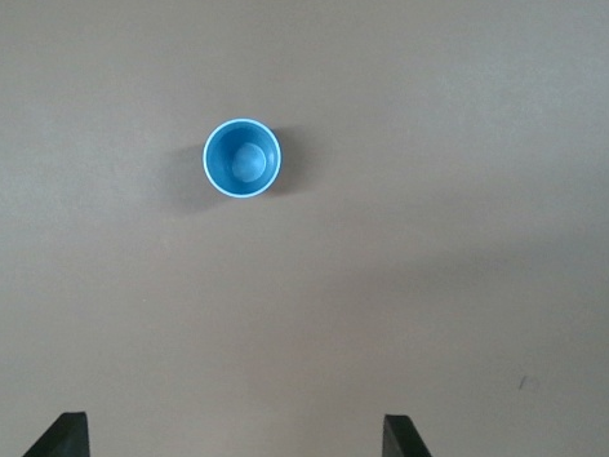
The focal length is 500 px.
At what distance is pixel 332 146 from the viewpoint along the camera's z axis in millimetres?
610

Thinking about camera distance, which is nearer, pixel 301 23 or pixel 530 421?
pixel 301 23

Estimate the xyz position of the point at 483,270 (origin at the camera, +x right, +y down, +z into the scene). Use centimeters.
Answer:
(22.1, 5.3, 63.7)

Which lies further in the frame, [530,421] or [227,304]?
[530,421]

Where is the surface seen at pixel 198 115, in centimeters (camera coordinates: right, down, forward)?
(-12.7, -13.4, 59.5)

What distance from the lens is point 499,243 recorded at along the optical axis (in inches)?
25.03

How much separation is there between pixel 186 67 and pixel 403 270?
358mm

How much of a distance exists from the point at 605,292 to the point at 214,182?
50.6 cm

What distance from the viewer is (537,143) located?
0.629m

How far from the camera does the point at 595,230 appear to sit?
25.33 inches

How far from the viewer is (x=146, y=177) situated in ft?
1.952

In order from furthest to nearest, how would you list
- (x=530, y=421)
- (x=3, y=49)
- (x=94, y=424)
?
(x=530, y=421) → (x=94, y=424) → (x=3, y=49)

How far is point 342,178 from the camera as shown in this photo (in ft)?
2.015

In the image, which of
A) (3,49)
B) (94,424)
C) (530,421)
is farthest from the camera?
(530,421)

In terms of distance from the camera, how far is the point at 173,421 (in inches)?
24.47

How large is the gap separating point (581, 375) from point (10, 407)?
2.419ft

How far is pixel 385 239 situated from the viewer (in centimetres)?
62.4

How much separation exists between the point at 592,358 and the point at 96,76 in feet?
2.329

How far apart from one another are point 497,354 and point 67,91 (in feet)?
2.038

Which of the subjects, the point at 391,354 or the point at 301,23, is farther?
the point at 391,354

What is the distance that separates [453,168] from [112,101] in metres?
0.416

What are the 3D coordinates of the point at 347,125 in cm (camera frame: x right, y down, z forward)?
(5.0, -12.2, 61.0)

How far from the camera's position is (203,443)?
0.627 m
